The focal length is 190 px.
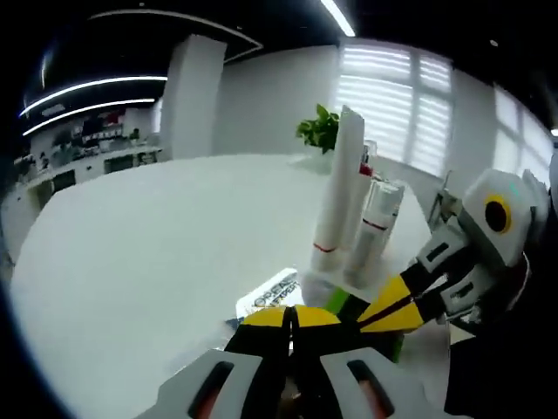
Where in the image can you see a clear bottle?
(372, 228)

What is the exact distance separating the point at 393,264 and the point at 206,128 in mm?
2932

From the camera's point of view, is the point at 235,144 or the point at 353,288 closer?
the point at 353,288

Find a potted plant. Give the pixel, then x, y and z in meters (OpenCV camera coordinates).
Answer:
[319, 128], at (0.170, -0.489, 0.887)

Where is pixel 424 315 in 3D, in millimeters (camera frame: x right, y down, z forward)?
(102, 71, 97)

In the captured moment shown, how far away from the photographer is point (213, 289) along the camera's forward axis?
175 mm

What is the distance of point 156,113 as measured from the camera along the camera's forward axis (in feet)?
12.095

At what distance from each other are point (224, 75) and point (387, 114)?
3.261 meters

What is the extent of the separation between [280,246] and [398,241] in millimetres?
254

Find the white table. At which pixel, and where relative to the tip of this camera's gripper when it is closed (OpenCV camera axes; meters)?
[158, 254], offset (-0.170, -0.006, 0.076)

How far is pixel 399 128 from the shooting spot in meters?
1.794

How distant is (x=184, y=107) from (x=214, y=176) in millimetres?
2286

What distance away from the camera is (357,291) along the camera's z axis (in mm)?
201

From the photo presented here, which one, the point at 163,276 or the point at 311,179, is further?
the point at 311,179

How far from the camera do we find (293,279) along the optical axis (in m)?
0.207

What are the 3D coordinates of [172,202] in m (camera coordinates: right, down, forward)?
(-0.254, -0.040, 0.349)

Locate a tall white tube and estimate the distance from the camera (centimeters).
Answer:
[340, 188], 18.2 centimeters

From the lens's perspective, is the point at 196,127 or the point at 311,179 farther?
the point at 196,127

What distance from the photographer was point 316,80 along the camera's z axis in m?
2.089

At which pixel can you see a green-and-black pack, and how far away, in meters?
(345, 304), 0.178 meters

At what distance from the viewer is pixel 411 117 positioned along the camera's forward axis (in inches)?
64.99

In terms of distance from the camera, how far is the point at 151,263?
0.599ft
